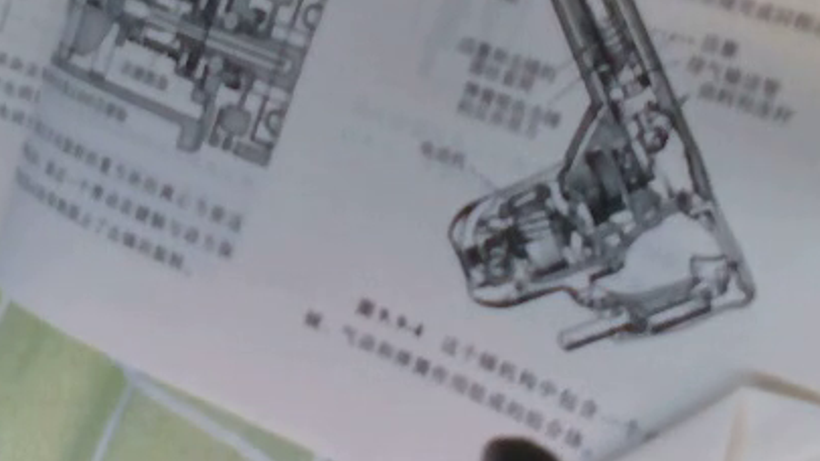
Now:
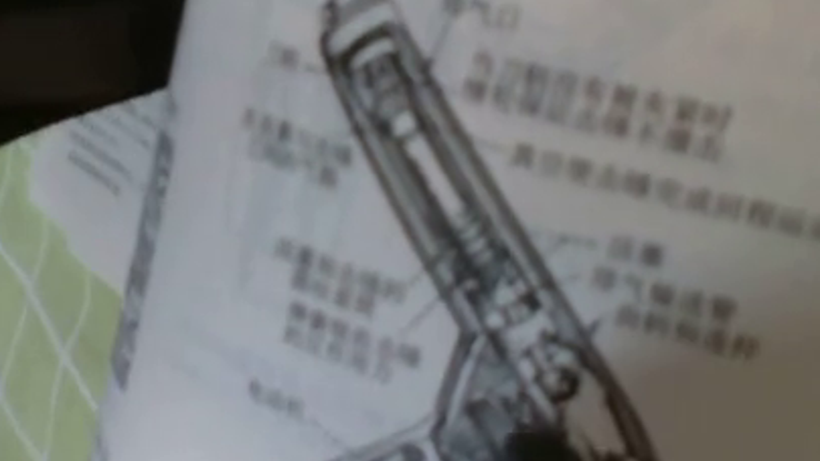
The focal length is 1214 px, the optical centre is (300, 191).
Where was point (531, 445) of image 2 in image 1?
on the gripper
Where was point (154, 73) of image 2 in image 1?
out of view
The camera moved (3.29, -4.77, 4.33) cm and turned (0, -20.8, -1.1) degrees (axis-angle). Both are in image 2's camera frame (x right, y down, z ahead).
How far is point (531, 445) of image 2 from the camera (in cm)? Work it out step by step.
Match in image 1: it moves with the camera, so can't triangulate
Depth by eye ≈ 11.3 cm
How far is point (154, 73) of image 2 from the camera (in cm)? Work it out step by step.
Match in image 1: out of view, so can't triangulate
Depth by eye ≈ 23.6 cm
